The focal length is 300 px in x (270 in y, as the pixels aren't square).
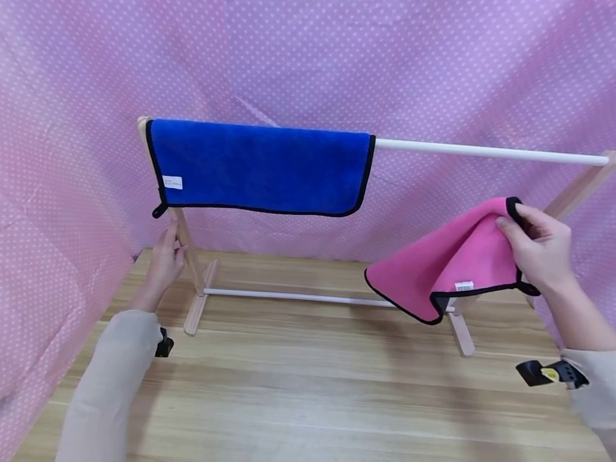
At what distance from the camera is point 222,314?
0.660 metres

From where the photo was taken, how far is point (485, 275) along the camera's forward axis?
39.3cm

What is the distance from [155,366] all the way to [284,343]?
0.257m

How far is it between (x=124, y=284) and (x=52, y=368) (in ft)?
0.759

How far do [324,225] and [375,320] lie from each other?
27.0cm

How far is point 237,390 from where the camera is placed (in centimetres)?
54.4

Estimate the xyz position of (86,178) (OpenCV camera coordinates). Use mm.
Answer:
(-451, -119, 583)

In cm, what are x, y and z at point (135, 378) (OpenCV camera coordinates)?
(-22.1, 21.0, 36.9)

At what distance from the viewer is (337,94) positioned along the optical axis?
18.73 inches

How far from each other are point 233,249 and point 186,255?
0.226m

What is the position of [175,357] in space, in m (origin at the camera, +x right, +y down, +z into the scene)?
(-0.267, 0.282, 0.584)

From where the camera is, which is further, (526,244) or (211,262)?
(211,262)

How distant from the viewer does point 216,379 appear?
555 mm

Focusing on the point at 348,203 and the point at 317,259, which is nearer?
the point at 348,203

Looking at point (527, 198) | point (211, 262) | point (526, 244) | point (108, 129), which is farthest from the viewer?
point (211, 262)

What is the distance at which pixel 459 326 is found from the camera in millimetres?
677

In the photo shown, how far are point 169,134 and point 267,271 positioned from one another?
45.8 cm

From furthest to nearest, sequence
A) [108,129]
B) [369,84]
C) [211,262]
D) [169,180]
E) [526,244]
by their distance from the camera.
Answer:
[211,262] → [108,129] → [369,84] → [169,180] → [526,244]

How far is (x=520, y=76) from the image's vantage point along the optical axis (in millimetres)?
437

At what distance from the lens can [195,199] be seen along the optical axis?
446 millimetres

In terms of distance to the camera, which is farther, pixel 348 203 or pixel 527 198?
pixel 527 198

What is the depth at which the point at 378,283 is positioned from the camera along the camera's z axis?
0.557 meters

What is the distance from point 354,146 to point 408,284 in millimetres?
284
